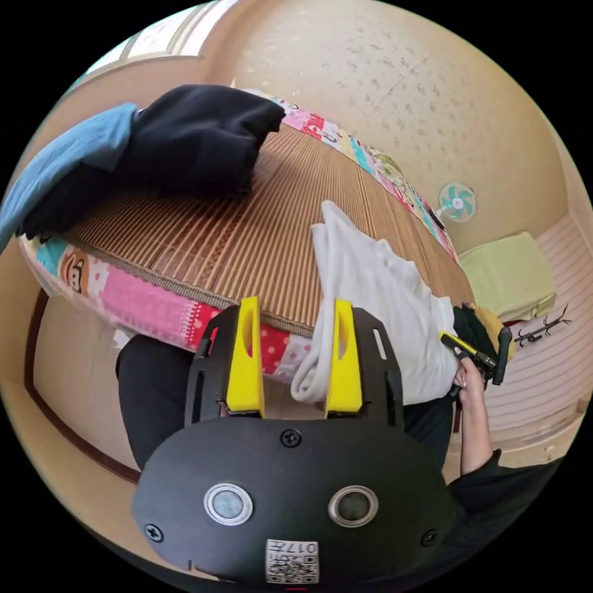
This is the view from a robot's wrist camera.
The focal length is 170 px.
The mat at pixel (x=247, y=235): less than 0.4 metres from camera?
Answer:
yes
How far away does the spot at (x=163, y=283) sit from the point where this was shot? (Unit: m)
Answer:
0.159 metres
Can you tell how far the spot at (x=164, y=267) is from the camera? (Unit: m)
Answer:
0.164 metres
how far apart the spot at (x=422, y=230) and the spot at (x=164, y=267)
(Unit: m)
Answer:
1.033 metres
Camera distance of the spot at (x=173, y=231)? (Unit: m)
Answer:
0.183 metres
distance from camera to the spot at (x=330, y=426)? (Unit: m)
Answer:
0.049 metres
